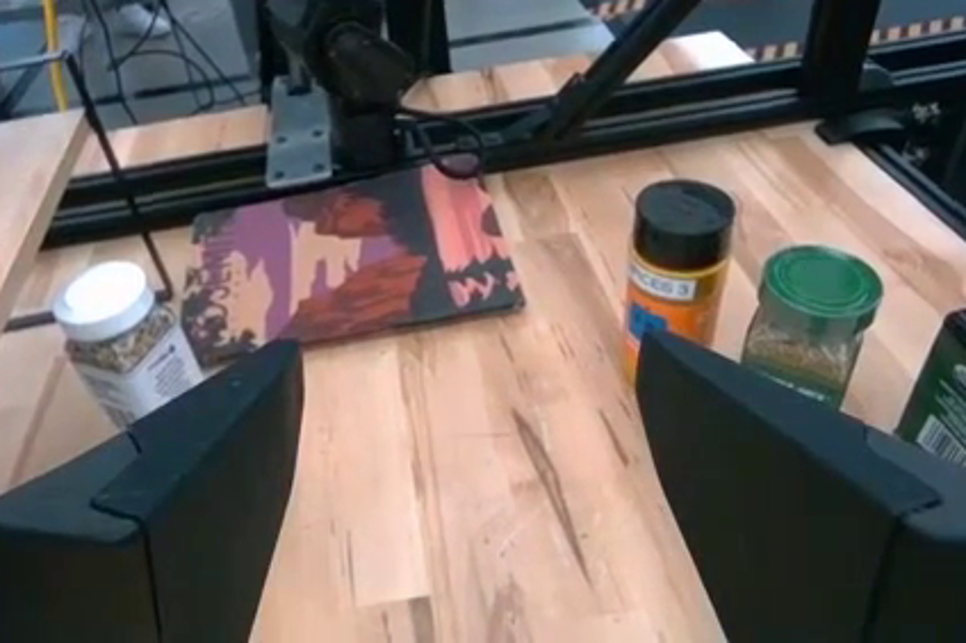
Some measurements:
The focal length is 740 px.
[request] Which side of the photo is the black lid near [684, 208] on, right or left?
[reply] right
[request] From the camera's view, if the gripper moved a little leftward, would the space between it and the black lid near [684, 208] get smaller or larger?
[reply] larger
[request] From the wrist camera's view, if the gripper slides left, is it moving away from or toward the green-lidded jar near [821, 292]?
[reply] away from
